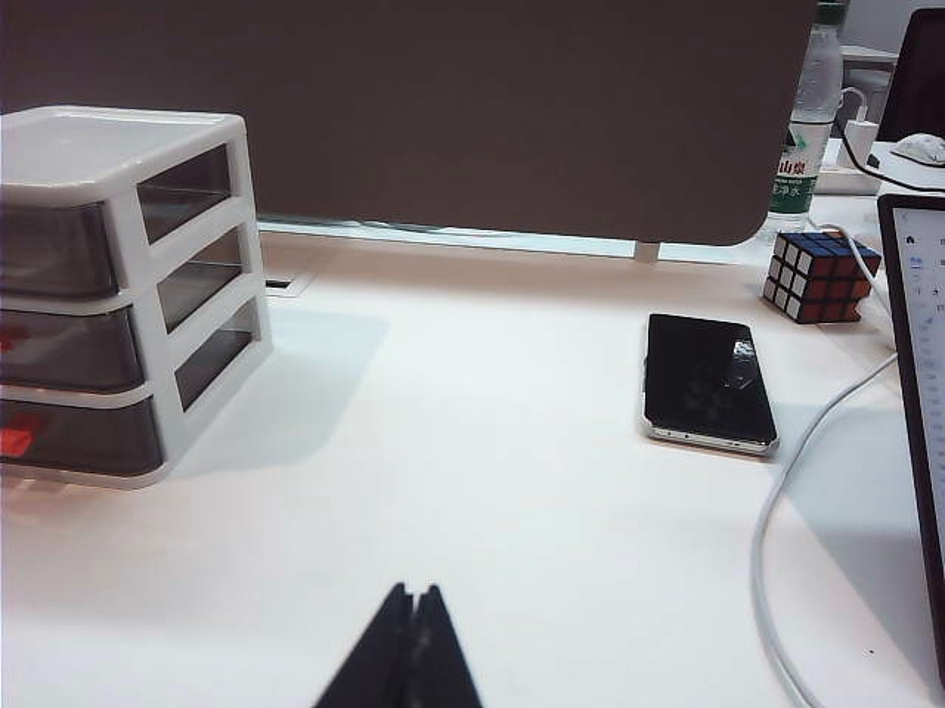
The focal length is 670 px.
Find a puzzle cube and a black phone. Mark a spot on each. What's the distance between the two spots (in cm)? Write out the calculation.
Puzzle cube: pixel (820, 275), depth ≈ 53.0 cm
Black phone: pixel (708, 381), depth ≈ 44.8 cm
Gap in the image plane ≈ 14.0 cm
Depth gap = 53.0 − 44.8 = 8.2 cm
Total distance = √(gap in the image plane² + depth gap²) = √(14.0² + 8.2²) = 16.2 cm
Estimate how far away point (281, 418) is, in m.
0.41
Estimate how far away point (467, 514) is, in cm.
34.4
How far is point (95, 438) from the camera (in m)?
0.34
